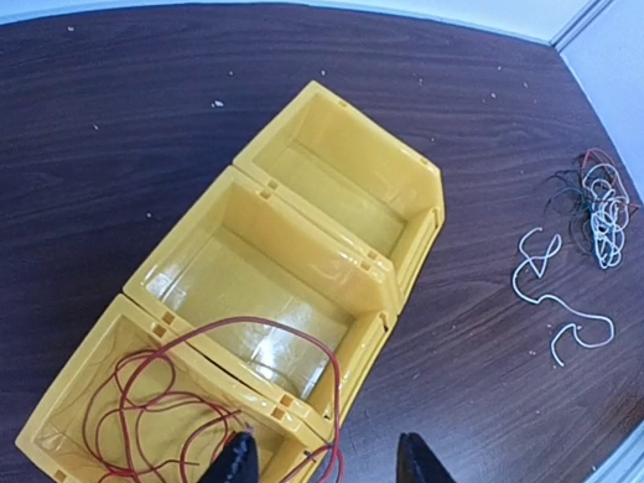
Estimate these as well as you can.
Operator: distance camera point column 548, row 239
Robot: 49.4 cm
Operator: Point column 256, row 77 is further than point column 216, row 443 by how much?
Robot: 15.1 cm
Operator: how far is it point column 548, row 239 to point column 256, row 77
Robot: 41.6 cm
Operator: Estimate the camera's range to point column 86, row 252.
Robot: 31.0 cm
Operator: the depth at point column 473, row 326?
Robot: 40.5 cm
Operator: What's the range from the camera to point column 131, row 155?
Robot: 35.4 cm
